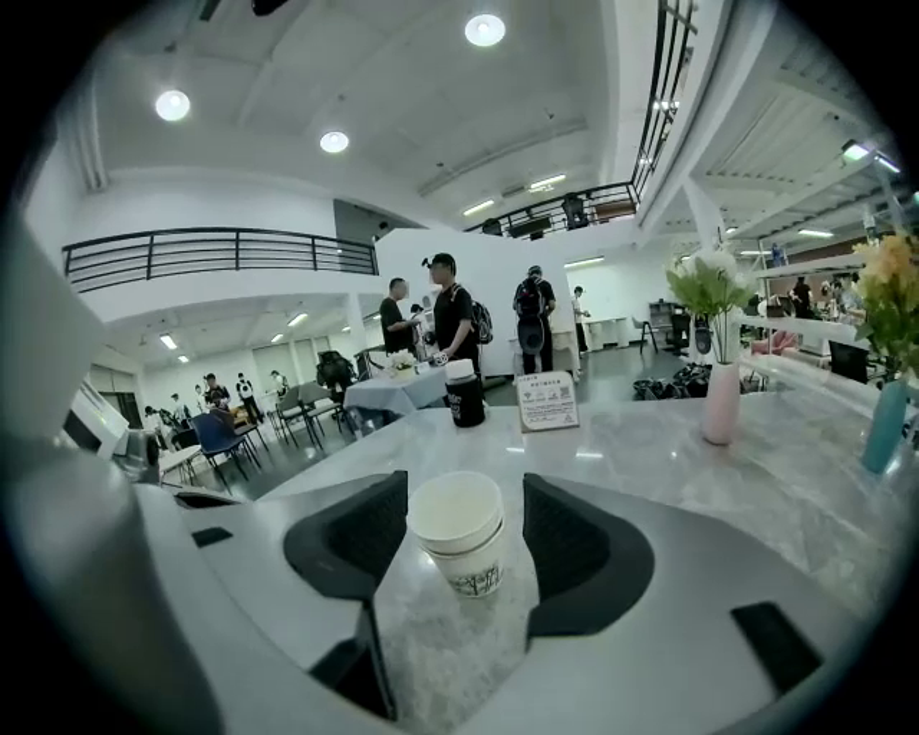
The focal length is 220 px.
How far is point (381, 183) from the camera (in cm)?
432.5
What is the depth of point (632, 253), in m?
3.772
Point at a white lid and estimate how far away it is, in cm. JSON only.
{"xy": [461, 368], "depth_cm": 51.2}
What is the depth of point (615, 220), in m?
3.386
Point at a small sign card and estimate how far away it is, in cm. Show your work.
Pixel: (547, 399)
Edge pixels: (518, 404), (575, 397)
Span in the image = √((575 - 518)² + (404 - 397)²) = 57 px
Actual span ≈ 12.0 cm
Distance = focal length × actual span / span in the image = 220 × 12.0 / 57 = 46.3 cm
